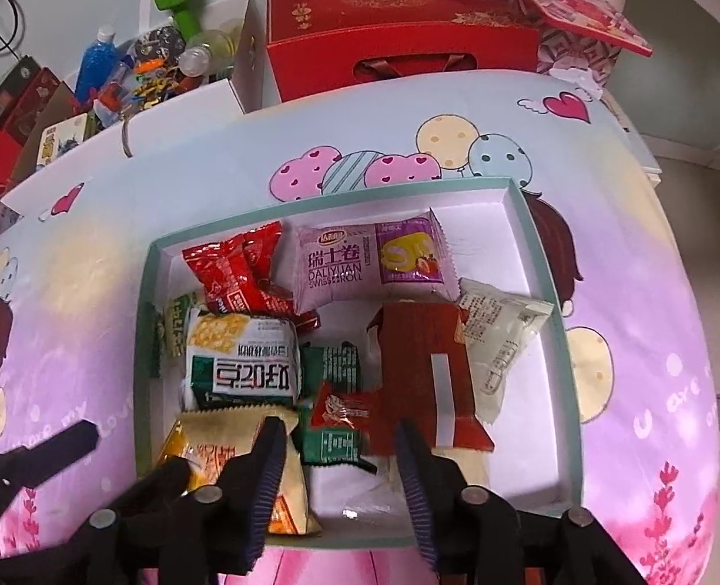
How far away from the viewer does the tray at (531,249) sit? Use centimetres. Approximately 22.9 centimetres.
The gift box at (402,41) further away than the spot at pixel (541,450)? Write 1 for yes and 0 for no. 1
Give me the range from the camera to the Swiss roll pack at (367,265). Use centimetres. Approximately 21.7 centimetres.
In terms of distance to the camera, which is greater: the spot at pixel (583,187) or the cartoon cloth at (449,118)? The cartoon cloth at (449,118).
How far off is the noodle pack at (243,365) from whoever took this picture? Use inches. Approximately 7.2 inches.
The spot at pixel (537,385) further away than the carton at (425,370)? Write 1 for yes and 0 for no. 1
